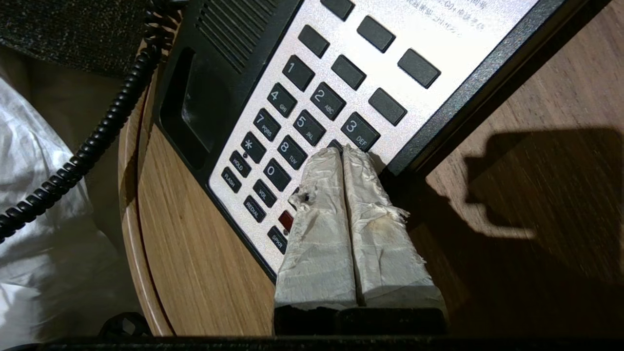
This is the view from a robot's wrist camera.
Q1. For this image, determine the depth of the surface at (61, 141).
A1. Roughly 35.9cm

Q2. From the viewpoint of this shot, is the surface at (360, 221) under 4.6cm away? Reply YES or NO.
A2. NO

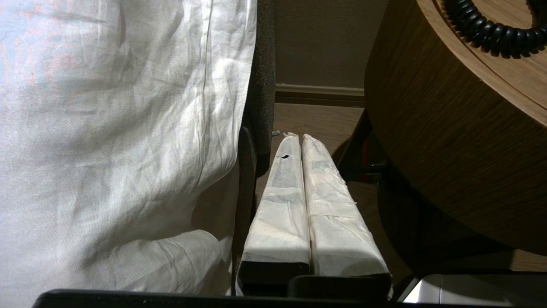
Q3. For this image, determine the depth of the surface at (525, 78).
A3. Roughly 20.0cm

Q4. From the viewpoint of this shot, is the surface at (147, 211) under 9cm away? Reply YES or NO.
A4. NO

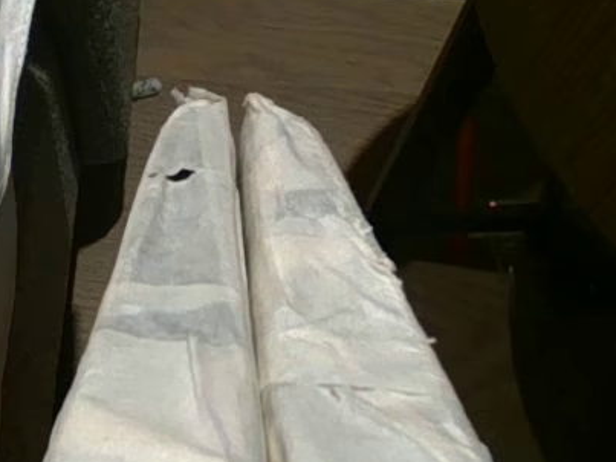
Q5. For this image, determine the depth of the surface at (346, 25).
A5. Roughly 91.0cm

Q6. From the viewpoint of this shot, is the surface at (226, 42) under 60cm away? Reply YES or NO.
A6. NO

